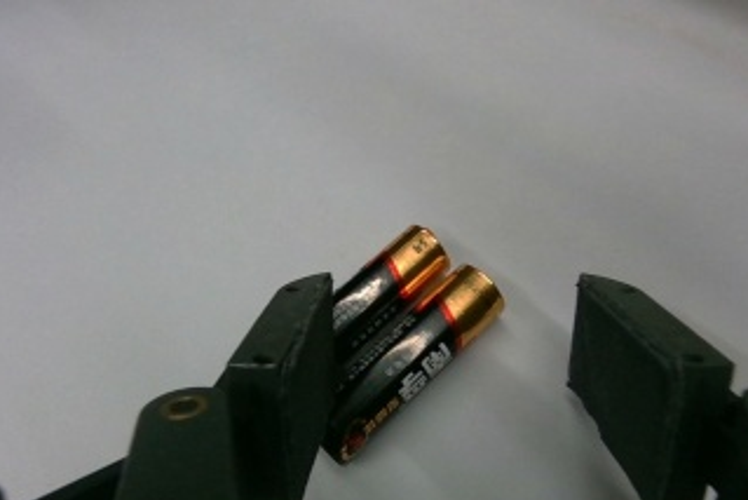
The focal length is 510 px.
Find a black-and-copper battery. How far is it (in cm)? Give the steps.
Location: (451, 315)
Endpoints: (392, 348), (426, 384)
Size in pixels = √((426 − 392)² + (384 − 348)²) = 50 px
Actual size ≈ 1.0 cm
Depth = focal length × actual size / size in pixels = 510 × 1.0 / 50 = 10.2 cm
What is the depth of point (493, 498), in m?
0.10
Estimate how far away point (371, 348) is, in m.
0.11
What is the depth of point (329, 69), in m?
0.17
